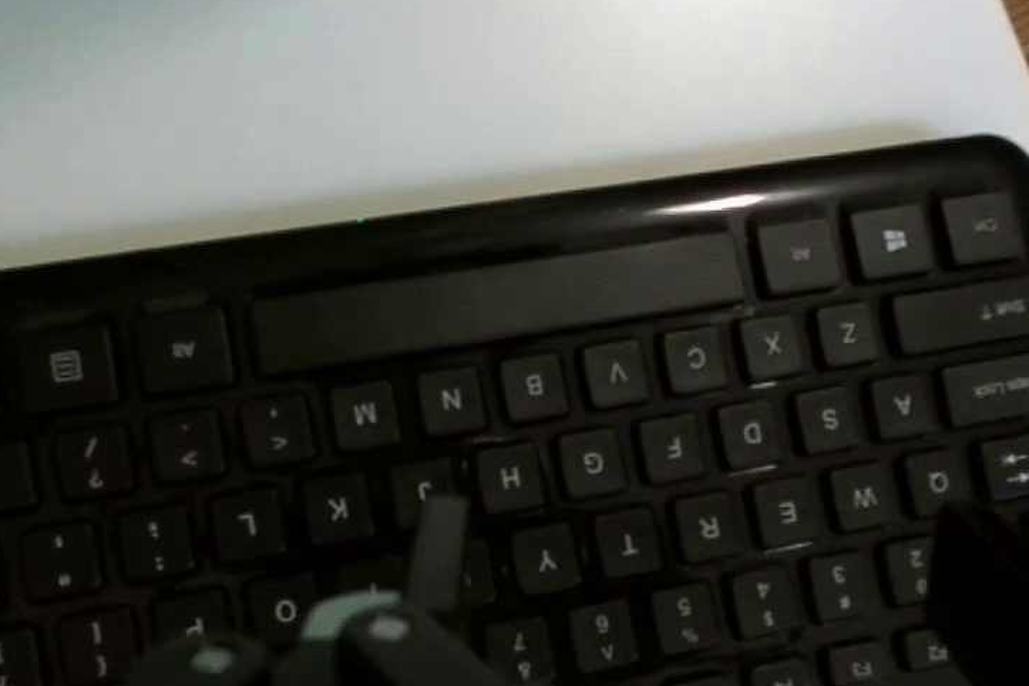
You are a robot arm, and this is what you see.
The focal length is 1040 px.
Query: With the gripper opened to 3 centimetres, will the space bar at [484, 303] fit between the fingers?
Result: yep
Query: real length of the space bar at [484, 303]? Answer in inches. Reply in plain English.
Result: The span of the space bar at [484, 303] along its longest direction is 4.4 inches.
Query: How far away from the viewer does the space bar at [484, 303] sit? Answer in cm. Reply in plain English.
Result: Seen from the camera, the space bar at [484, 303] lies at a depth of 23.5 centimetres.
